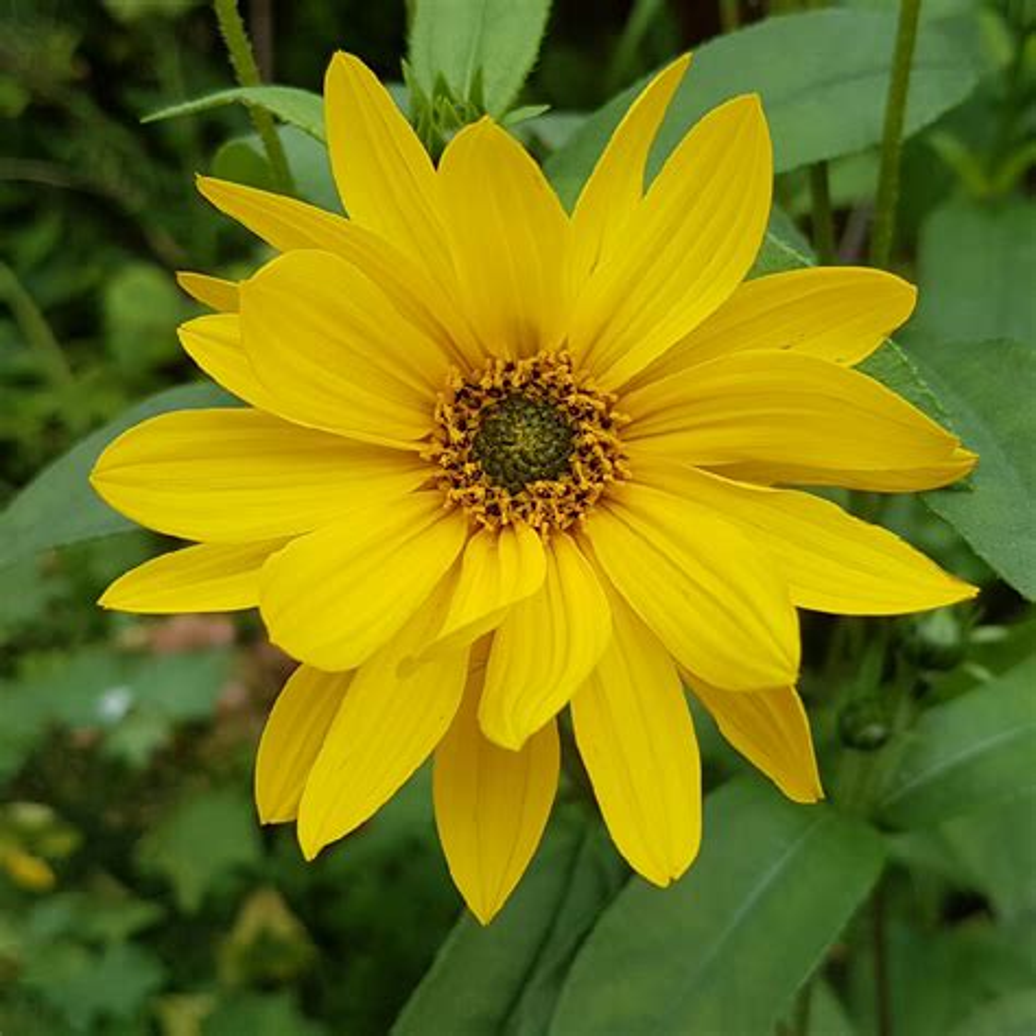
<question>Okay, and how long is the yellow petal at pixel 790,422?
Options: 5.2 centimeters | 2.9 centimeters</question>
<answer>2.9 centimeters</answer>
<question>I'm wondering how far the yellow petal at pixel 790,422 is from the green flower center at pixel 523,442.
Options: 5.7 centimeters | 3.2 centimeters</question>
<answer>3.2 centimeters</answer>
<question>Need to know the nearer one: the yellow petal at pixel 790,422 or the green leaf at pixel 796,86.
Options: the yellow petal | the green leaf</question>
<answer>the yellow petal</answer>
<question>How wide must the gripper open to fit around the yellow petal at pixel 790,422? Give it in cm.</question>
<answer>1.1 centimeters</answer>
